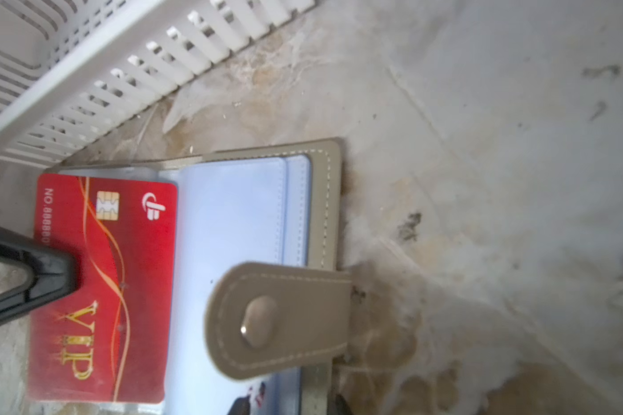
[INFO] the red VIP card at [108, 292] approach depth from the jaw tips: 1.5 in
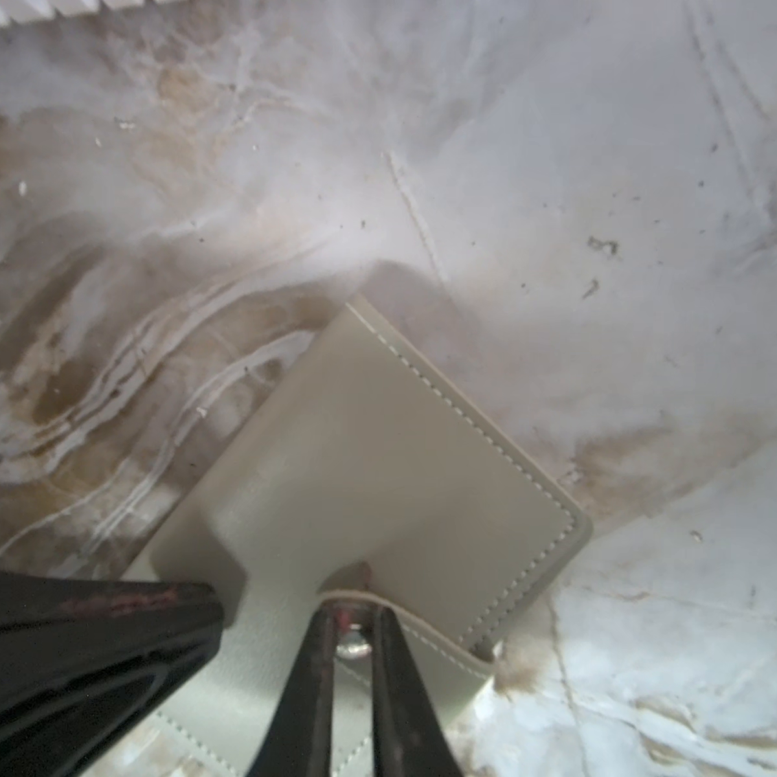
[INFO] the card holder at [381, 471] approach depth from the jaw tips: 0.6 in
